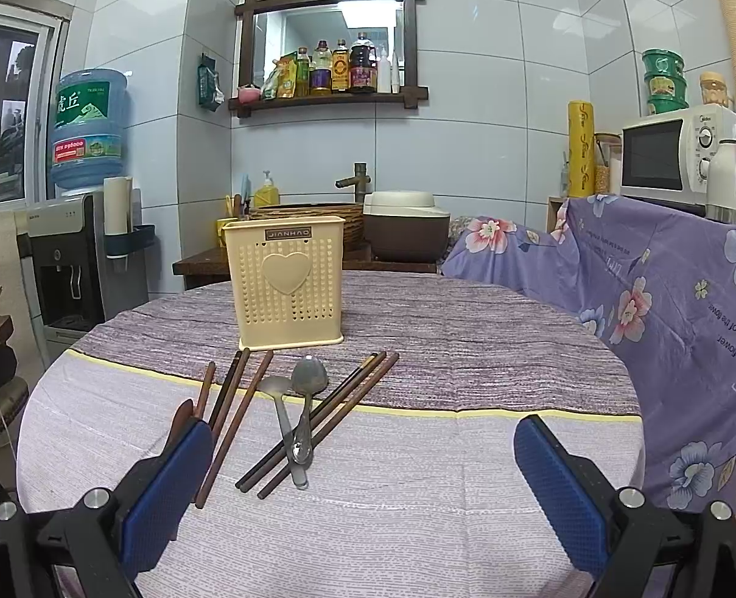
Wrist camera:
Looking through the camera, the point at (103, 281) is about 36 inches away.
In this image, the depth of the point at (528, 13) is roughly 43 inches.
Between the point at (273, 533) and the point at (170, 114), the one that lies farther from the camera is the point at (170, 114).
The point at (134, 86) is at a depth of 37 inches.
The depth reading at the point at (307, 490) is 9 inches.
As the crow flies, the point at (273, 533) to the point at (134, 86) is 54 inches.
